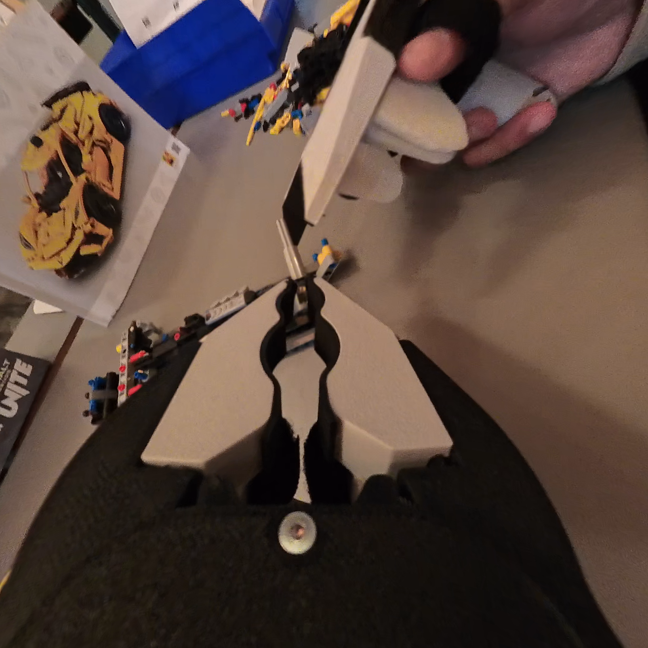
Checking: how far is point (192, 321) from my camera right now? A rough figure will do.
8 in
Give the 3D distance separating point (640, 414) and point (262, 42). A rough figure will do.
19 in
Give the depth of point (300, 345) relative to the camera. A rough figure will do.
9 in
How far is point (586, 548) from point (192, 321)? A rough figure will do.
9 in
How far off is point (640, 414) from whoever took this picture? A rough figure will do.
6 in
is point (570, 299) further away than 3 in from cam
yes
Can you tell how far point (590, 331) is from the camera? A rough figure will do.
6 in
